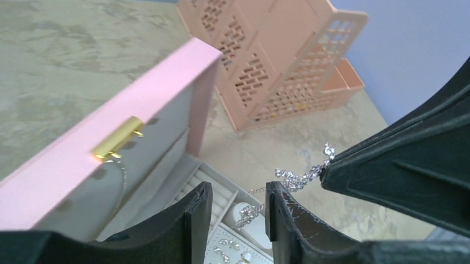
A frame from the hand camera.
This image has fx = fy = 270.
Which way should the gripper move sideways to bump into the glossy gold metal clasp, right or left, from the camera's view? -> left
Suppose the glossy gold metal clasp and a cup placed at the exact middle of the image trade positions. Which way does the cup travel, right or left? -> left
